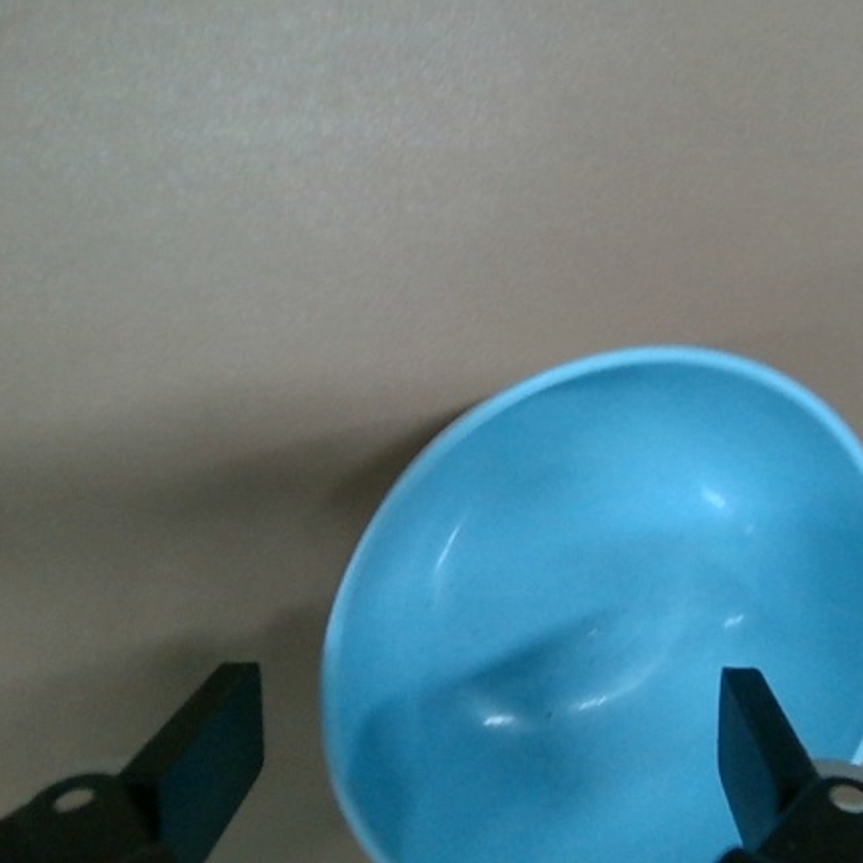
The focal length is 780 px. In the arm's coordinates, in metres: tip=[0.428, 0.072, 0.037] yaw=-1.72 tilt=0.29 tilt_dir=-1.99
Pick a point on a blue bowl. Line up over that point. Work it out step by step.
Blue bowl: pixel (645, 521)
Going straight down, the gripper lands at: (465, 617)
Error right in the image ≈ 0.050 m
Error up in the image ≈ 0.019 m
Image right, in the arm's axes = (cos(yaw), sin(yaw)) = (cos(-1.72), sin(-1.72)) = (-0.149, -0.989)
Image up, in the arm's axes = (-sin(yaw), cos(yaw)) = (0.989, -0.149)
Move = error right × image right + error up × image up = 0.050 × (-0.149, -0.989) + 0.019 × (0.989, -0.149) = (0.011, -0.052) m
Goal = tip + move = (0.428, 0.072) + (0.011, -0.052) = (0.439, 0.020) m
Length of the move = √(0.011² + (-0.052)²) = 0.053 m
Already lined up (within 0.02 m)? 0.053 ≥ 0.02, so no
